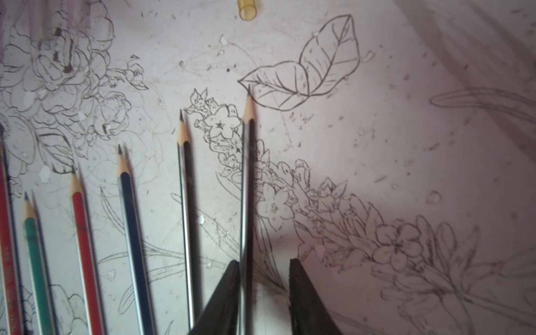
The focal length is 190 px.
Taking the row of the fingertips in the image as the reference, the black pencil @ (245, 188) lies above it.
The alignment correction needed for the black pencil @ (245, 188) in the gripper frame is 11 mm to the left and 29 mm up.
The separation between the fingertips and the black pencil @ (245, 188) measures 41 mm.
